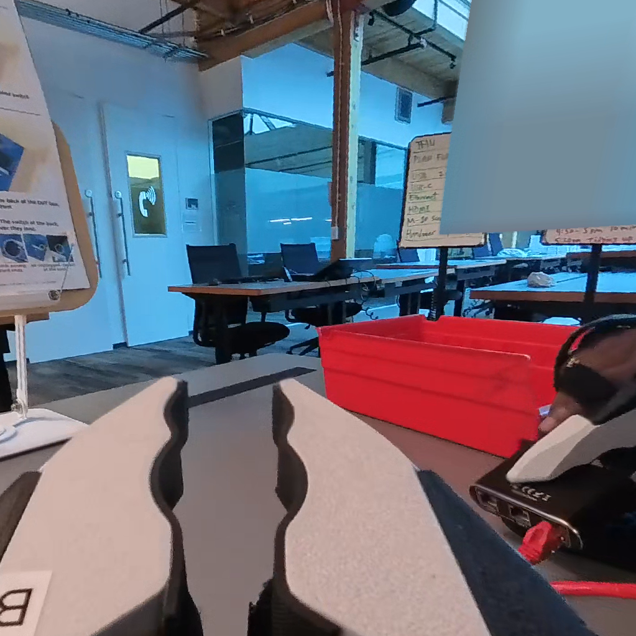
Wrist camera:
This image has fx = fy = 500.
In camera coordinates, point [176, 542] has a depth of 7.1 centimeters.
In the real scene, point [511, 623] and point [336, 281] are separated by 308.7 centimeters, point to point.
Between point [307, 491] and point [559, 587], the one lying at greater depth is point [559, 587].
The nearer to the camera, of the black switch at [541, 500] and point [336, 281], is the black switch at [541, 500].
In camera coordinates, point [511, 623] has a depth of 6.5 centimeters.
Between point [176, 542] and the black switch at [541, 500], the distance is 29.7 centimeters.
